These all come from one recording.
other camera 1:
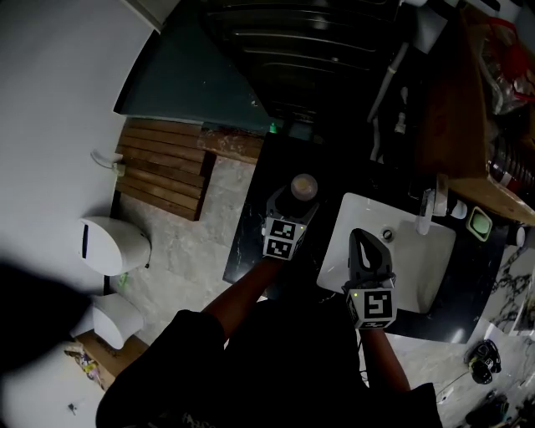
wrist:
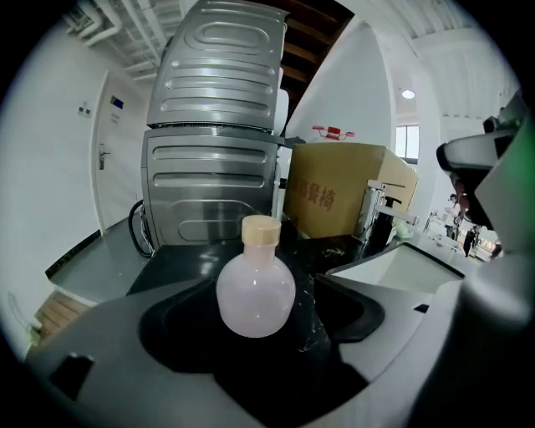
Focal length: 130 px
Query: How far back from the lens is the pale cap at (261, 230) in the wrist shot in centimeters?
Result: 9.6 cm
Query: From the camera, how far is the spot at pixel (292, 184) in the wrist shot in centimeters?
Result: 73.8 cm
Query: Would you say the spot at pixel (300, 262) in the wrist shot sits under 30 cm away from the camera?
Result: yes
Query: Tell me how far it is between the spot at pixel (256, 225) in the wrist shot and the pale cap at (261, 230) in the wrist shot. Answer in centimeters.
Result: 0.5 cm
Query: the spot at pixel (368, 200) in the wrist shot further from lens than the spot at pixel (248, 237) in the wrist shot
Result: yes
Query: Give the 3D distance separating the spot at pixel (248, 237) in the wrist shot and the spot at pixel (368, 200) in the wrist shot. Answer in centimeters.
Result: 33.9 cm
